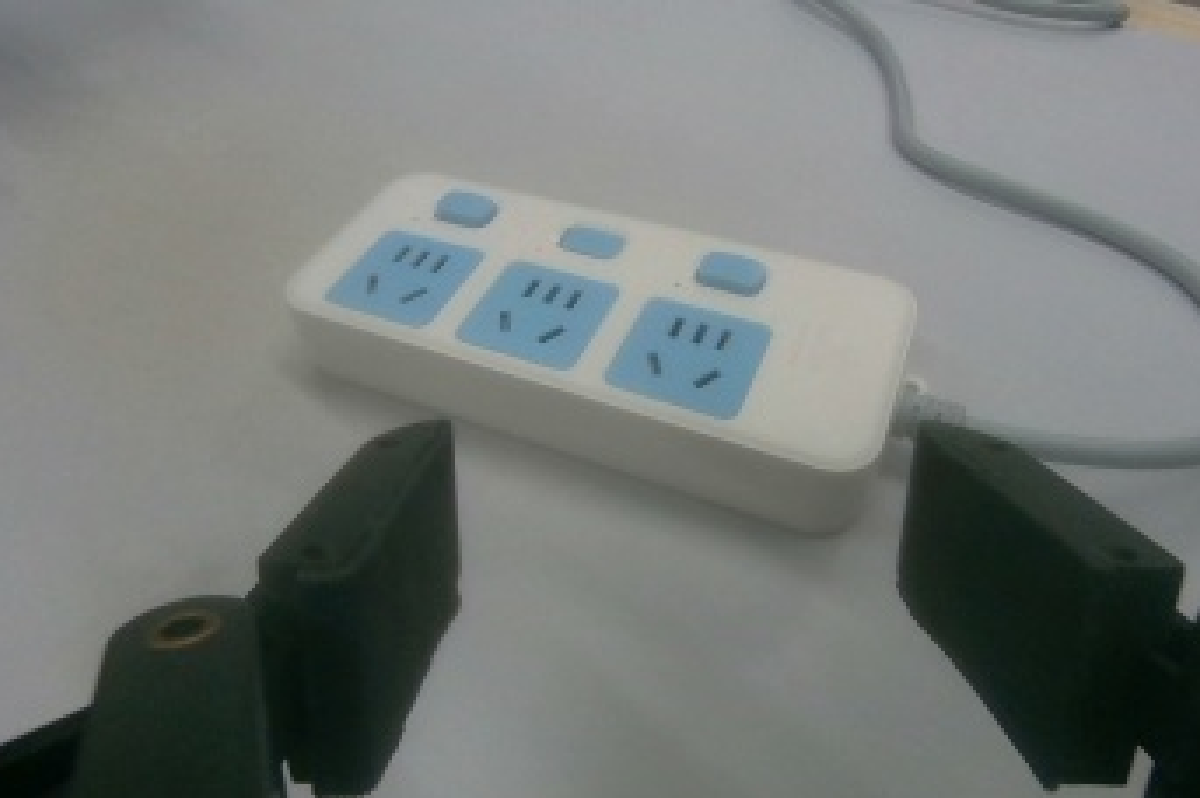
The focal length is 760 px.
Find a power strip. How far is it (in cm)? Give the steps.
Pixel: (683, 355)
Opposite edges: (310, 262), (891, 417)
Span in the image = √((891 - 310)² + (417 - 262)²) = 601 px
Physical span ≈ 16.5 cm
Distance = focal length × physical span / span in the image = 760 × 16.5 / 601 = 20.9 cm
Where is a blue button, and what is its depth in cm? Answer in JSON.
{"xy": [732, 271], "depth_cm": 20.8}
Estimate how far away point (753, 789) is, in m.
0.157
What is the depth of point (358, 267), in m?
0.217
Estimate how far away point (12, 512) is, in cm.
20.2
